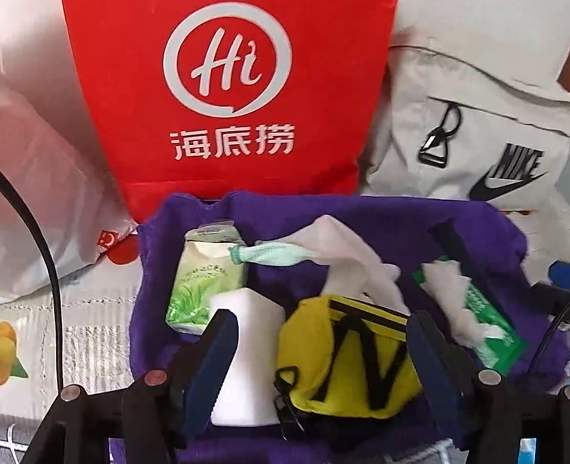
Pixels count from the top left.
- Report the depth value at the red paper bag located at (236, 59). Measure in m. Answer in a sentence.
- The red paper bag located at (236, 59) lies at roughly 0.180 metres from the camera.
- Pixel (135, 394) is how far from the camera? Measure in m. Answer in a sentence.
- The camera is separated from pixel (135, 394) by 0.068 metres.
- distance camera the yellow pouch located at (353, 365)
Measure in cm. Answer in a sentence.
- Relative to the camera, the yellow pouch located at (353, 365) sits at a depth of 17.5 centimetres.
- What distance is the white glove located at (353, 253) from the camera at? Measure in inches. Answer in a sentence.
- From where the picture was taken, the white glove located at (353, 253) is about 7.9 inches away.
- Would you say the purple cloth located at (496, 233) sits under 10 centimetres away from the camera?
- no
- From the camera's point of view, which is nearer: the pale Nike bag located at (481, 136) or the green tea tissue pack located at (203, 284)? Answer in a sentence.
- The nearer to the camera, of the pale Nike bag located at (481, 136) and the green tea tissue pack located at (203, 284), is the green tea tissue pack.
